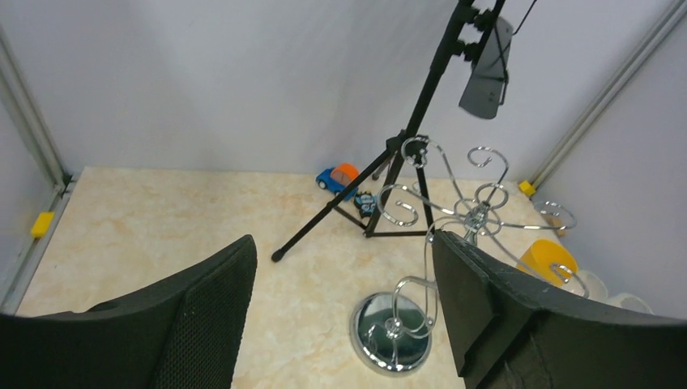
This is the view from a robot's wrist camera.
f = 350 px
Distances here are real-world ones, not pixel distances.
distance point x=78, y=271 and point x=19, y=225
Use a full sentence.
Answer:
A string stretched from point x=78, y=271 to point x=19, y=225 would measure 6.3 inches.
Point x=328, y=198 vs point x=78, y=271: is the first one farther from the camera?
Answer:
Yes.
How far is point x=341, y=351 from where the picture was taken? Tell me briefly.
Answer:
The distance from the camera to point x=341, y=351 is 22.8 inches.
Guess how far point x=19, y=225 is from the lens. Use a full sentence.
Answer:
The estimated depth of point x=19, y=225 from the camera is 24.1 inches.
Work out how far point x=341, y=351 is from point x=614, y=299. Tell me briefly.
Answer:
Point x=341, y=351 and point x=614, y=299 are 24.4 inches apart.
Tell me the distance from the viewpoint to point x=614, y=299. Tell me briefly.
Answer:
The depth of point x=614, y=299 is 29.8 inches.
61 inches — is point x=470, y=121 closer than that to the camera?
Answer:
Yes.
